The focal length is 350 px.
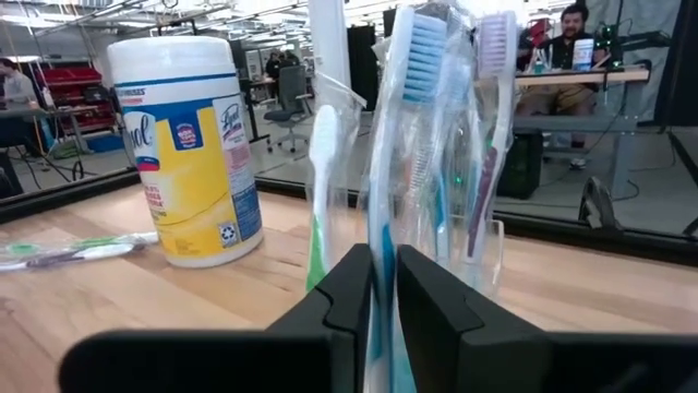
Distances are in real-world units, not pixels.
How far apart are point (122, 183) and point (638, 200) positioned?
311.9cm

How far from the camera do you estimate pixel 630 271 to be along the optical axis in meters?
0.29

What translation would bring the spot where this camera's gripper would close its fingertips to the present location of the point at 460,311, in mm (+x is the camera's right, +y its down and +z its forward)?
(10, 2, -44)

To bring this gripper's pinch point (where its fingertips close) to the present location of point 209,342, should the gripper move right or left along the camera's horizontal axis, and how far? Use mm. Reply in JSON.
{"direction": "left", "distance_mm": 24}

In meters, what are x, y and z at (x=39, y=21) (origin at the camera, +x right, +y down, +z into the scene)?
(-4.170, -2.386, 4.764)

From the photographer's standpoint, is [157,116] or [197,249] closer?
[157,116]

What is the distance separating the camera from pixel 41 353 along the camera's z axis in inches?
10.16

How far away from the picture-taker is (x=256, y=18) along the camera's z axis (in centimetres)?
524.1

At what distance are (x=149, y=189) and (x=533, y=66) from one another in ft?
10.77

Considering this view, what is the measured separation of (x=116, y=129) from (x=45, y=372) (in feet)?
21.95

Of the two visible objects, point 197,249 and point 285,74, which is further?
point 285,74

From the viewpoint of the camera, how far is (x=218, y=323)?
0.897ft

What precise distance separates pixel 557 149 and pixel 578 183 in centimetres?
34.4

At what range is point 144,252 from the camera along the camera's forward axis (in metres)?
0.40

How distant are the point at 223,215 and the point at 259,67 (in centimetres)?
549.3

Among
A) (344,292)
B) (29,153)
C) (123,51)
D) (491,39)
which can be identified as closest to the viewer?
(344,292)

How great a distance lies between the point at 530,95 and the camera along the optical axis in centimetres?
294.7

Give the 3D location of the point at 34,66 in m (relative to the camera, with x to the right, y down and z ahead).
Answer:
(-4.294, -1.804, 4.812)

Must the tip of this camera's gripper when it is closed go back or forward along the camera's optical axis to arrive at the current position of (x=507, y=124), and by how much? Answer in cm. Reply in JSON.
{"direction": "forward", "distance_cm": 7.3}

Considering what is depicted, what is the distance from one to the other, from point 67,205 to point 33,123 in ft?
19.49

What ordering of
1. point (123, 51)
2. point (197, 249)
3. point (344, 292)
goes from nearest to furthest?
point (344, 292) < point (123, 51) < point (197, 249)

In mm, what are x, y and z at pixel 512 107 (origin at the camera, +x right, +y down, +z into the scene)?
(83, -46, 181)

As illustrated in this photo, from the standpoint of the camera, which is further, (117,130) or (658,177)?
(117,130)

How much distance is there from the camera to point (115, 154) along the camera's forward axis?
213.09 inches

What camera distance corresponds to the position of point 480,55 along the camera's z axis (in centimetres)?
17.5

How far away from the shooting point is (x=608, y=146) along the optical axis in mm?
3117

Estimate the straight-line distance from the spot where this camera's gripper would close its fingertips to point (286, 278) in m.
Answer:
0.23
